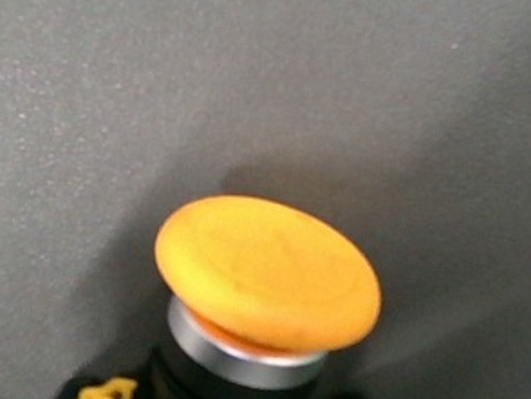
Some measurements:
Operator: Does the yellow button @ (262, 269) have a width larger than 1.6 cm?
Robot: yep
Operator: What's the distance to the yellow button @ (262, 269) from the camera position? I need it in centimetres. No need to be exact. Number only.
Robot: 11
